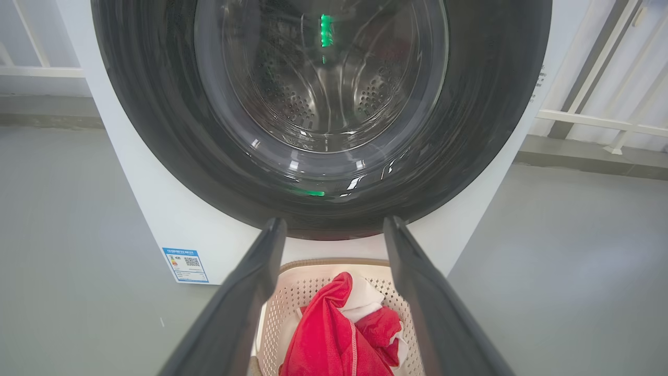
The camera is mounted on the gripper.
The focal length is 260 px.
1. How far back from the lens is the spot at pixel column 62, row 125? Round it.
1.11 m
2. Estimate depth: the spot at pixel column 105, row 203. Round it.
0.78 m
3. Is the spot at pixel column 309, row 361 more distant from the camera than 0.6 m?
no
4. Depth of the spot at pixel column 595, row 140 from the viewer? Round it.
1.41 m
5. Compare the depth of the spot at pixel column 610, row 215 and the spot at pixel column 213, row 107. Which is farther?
the spot at pixel column 610, row 215
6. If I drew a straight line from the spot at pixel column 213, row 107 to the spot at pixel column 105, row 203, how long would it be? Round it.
0.73 m
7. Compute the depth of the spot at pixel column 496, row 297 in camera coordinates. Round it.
0.65 m
